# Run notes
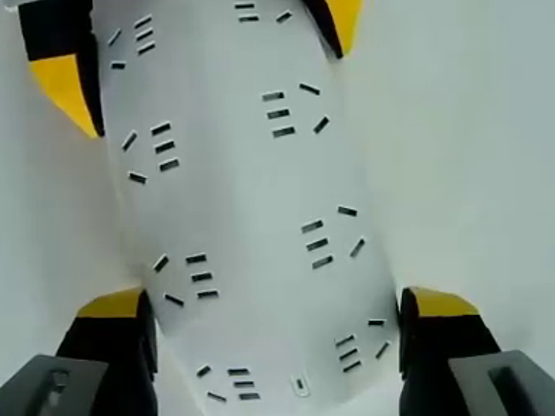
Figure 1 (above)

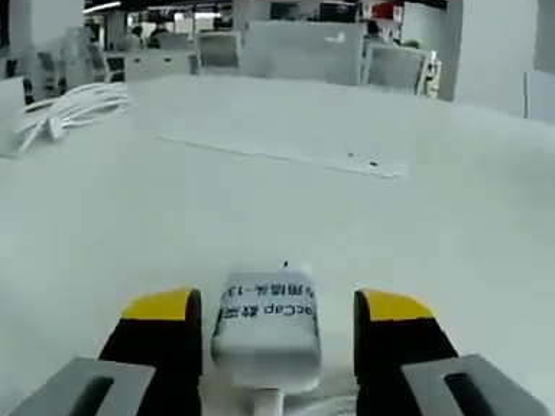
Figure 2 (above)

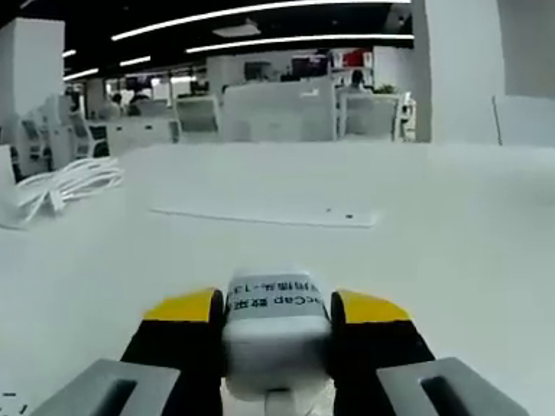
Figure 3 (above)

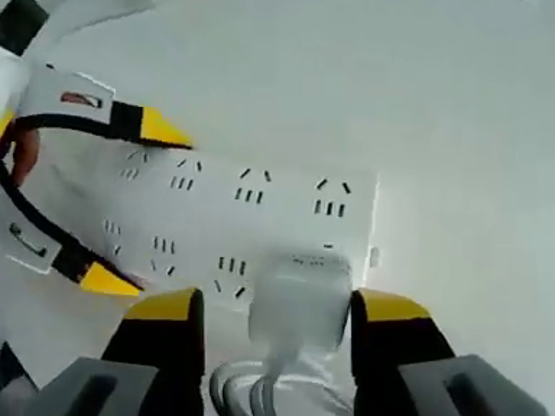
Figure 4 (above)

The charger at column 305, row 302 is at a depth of 11.3 centimeters.
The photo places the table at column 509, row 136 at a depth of 17.0 centimeters.
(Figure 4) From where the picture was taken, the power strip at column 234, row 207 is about 17.2 centimeters away.
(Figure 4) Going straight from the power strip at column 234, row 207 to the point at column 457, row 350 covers 16.4 centimeters.
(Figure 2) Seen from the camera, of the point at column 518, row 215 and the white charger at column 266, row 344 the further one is the point at column 518, row 215.
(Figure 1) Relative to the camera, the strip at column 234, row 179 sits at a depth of 9.7 centimeters.
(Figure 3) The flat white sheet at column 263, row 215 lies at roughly 36.7 centimeters from the camera.
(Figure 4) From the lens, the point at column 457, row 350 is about 15.2 centimeters away.
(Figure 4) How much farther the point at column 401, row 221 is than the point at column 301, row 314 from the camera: 6.5 centimeters.
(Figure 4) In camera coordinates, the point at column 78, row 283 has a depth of 15.8 centimeters.
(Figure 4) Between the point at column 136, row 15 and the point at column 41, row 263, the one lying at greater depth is the point at column 136, row 15.
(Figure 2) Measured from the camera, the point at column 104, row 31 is 405.5 centimeters away.
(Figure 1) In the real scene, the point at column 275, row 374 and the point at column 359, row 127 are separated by 10.6 centimeters, point to point.
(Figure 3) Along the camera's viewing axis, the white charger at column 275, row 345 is 8.4 centimeters out.
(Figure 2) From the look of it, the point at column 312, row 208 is 22.7 centimeters from the camera.
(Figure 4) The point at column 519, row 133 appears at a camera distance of 16.8 centimeters.
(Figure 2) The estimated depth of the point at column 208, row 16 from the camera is 407.7 centimeters.
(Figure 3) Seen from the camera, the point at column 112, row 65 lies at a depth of 431.0 centimeters.
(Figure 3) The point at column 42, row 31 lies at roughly 308.4 centimeters from the camera.
